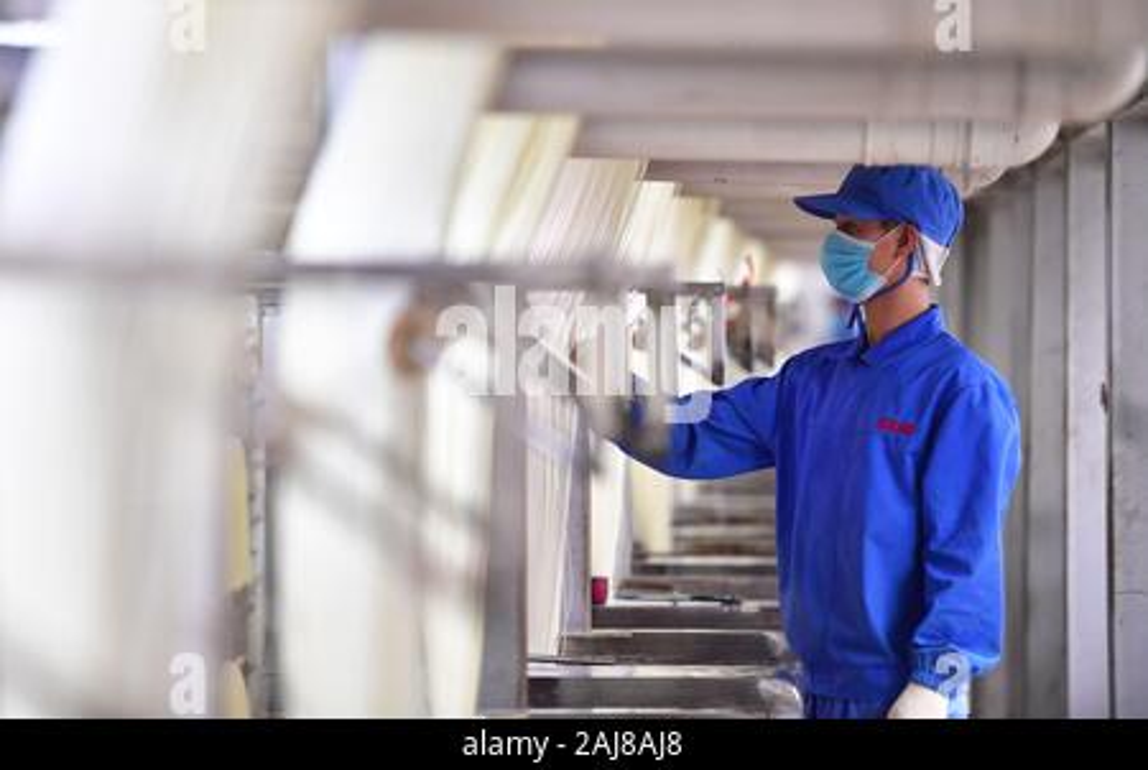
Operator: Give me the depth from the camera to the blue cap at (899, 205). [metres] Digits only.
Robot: 4.184
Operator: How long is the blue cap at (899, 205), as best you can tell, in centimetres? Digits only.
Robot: 26.5
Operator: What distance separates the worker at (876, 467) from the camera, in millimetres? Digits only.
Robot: 4209
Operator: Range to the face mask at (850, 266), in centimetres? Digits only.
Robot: 424.9
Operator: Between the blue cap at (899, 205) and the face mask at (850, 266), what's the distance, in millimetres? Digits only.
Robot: 133
